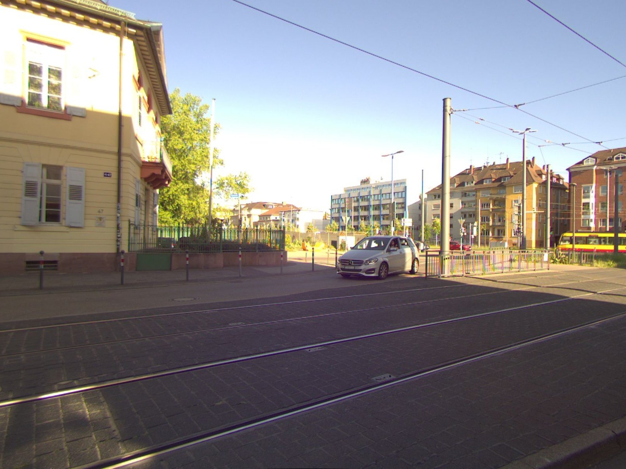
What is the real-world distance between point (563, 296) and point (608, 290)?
7.42ft

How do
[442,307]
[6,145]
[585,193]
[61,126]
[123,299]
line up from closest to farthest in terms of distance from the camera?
[442,307] < [123,299] < [6,145] < [61,126] < [585,193]

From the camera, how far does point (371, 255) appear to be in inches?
552

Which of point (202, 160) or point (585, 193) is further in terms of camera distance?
point (585, 193)

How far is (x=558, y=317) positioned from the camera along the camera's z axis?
6803mm

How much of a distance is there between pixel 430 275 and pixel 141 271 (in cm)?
1006

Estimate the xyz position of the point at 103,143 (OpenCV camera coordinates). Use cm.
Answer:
(-764, -320, 1399)

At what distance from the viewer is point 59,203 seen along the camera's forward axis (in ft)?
44.0

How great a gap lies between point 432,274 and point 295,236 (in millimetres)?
40239

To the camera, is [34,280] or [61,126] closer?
[34,280]

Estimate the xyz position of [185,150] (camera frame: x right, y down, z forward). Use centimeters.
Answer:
(-1732, -1097, 5196)

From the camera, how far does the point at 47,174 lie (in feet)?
53.7

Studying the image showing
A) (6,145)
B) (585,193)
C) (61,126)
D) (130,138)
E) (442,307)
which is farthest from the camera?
(585,193)

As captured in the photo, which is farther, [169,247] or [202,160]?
[202,160]

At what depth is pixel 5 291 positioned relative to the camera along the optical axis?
9355 millimetres

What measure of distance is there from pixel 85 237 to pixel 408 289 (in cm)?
1138

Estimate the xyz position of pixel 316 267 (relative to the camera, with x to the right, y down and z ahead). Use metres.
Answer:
(0.15, 1.40, 16.66)

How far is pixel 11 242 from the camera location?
41.5 ft

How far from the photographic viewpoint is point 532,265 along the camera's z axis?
59.7ft

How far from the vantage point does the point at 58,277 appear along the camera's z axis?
38.3ft

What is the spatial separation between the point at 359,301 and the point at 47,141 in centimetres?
1203

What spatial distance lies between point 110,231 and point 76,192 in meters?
1.70

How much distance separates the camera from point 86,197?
13769 millimetres
